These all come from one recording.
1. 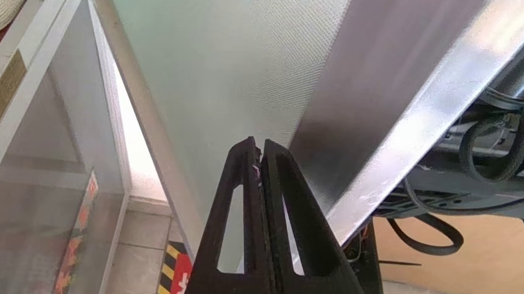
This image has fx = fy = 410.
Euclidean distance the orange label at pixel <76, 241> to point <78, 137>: 216 millimeters.
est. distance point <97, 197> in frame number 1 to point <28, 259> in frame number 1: 328 millimeters.
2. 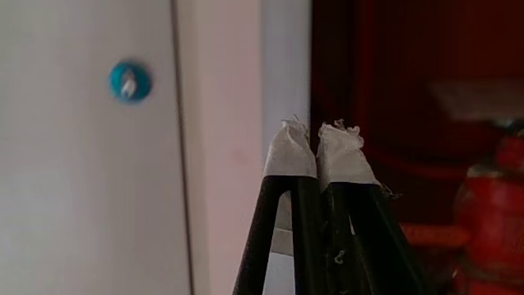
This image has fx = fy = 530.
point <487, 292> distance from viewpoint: 502 millimeters.
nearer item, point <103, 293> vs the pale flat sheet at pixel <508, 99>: The pale flat sheet at pixel <508, 99>.
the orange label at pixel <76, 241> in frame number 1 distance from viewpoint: 758 millimeters.
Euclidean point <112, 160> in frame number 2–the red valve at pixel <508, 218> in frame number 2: 464 millimeters.
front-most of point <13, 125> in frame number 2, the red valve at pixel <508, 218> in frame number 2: The red valve at pixel <508, 218> in frame number 2.
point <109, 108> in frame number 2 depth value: 660 millimeters.
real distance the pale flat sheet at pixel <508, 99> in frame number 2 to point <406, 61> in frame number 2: 116 millimeters.
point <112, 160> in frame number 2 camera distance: 678 millimeters.
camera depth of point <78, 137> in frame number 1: 702 millimeters.
